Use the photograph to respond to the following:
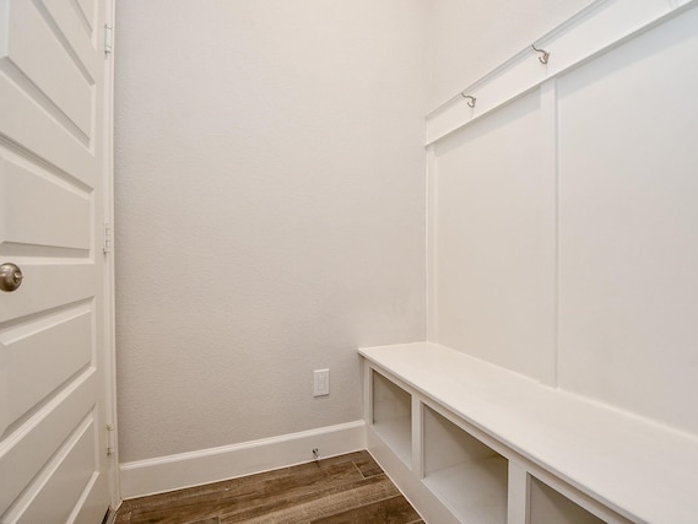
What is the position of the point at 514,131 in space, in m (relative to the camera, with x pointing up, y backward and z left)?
(0.56, -1.35, -0.72)

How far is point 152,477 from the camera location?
4.70 feet

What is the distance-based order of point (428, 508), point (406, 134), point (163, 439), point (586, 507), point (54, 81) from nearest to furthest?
point (586, 507) < point (54, 81) < point (428, 508) < point (163, 439) < point (406, 134)

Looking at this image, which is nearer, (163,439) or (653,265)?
(653,265)

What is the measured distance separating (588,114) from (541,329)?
79cm

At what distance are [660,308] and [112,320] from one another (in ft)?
6.35

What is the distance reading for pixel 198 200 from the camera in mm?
1500

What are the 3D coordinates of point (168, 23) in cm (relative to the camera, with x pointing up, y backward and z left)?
(107, -146, 81)

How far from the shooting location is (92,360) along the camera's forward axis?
118cm

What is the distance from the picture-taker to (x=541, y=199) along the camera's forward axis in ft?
4.01

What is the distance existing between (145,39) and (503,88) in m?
1.59

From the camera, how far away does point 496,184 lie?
1.45 metres

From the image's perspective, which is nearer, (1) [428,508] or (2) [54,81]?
(2) [54,81]

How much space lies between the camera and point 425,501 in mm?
1241

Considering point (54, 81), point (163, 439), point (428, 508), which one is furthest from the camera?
point (163, 439)

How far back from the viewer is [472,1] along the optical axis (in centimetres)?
158

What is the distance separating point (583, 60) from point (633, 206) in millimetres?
536

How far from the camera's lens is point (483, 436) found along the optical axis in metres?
0.96

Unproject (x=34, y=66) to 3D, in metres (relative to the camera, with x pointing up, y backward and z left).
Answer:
(0.46, -0.78, 0.75)

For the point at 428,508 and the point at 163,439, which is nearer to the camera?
the point at 428,508

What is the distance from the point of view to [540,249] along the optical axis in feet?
4.05

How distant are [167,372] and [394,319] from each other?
3.80 ft

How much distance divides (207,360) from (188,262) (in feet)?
1.53
